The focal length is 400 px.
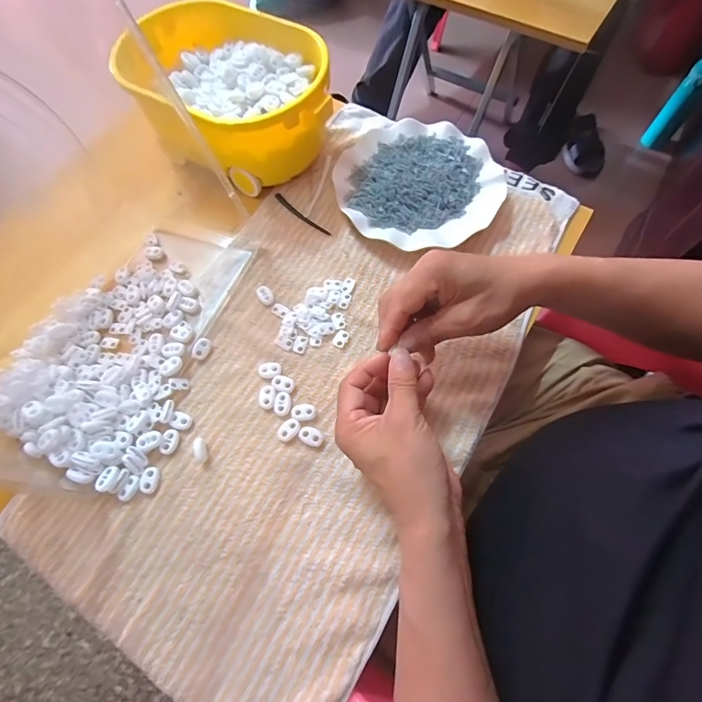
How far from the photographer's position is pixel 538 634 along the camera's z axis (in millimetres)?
254

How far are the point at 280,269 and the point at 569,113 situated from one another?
1.14 metres

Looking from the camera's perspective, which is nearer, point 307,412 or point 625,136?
point 307,412

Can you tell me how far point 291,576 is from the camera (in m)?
0.32

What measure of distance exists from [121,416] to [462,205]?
411 mm

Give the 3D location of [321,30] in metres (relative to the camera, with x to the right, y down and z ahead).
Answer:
(-0.108, -1.182, 1.469)

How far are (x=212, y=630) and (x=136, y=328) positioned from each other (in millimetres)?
282

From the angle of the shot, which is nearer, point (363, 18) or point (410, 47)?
point (410, 47)

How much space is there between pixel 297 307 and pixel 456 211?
208 millimetres

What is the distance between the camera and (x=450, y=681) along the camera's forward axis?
0.800ft

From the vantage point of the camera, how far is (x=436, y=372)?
0.38 metres

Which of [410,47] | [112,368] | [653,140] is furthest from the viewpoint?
[653,140]

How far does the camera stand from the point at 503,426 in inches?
17.31

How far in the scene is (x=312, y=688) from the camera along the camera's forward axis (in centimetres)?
29.4

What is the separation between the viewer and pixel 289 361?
15.52 inches

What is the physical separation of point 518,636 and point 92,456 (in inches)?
14.15

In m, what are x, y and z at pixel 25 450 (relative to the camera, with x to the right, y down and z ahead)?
(-0.275, 0.084, 0.337)

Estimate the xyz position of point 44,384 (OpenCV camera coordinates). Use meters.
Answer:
(-0.282, 0.031, 0.367)

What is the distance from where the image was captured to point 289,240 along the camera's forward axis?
450 millimetres

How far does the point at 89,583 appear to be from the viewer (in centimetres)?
32.8

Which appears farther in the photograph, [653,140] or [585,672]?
[653,140]

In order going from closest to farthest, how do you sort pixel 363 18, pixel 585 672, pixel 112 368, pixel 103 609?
1. pixel 585 672
2. pixel 103 609
3. pixel 112 368
4. pixel 363 18

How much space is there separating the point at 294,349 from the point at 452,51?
141.0cm
